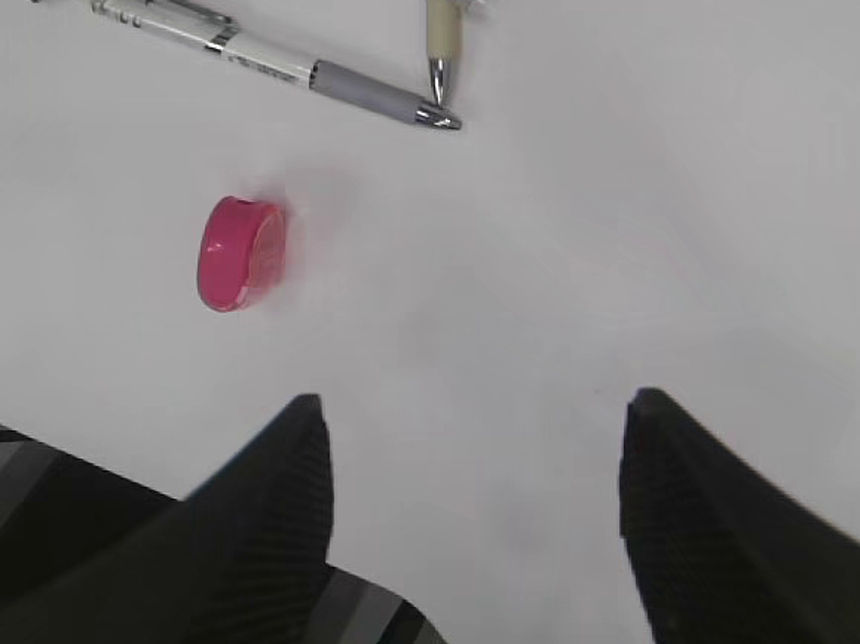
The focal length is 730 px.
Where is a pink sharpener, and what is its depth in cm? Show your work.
Pixel: (239, 250)
Endpoints: (235, 310), (248, 201)
Size in the image = √((248 - 235)² + (310 - 201)²) = 110 px
Actual size ≈ 3.9 cm
Distance = focal length × actual size / size in the image = 730 × 3.9 / 110 = 25.9 cm
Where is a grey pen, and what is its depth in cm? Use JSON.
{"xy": [269, 64], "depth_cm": 26.5}
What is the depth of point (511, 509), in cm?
30.4
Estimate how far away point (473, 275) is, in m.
0.28
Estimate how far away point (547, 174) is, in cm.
27.4
